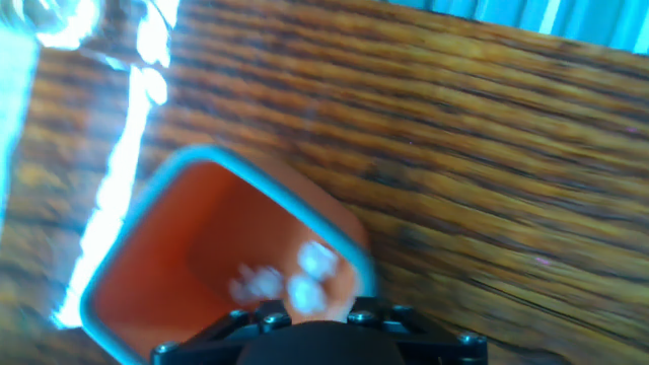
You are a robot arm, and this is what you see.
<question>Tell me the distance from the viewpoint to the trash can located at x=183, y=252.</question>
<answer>433 mm</answer>
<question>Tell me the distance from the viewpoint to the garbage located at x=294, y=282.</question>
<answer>432 mm</answer>
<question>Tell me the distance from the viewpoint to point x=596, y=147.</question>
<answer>392 mm</answer>
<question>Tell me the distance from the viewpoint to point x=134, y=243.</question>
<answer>317 mm</answer>
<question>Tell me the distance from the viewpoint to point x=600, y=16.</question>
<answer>385 mm</answer>
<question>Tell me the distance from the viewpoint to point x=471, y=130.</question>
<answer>404 mm</answer>
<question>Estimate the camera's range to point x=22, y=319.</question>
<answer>475 mm</answer>
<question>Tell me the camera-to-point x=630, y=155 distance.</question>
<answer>389 mm</answer>
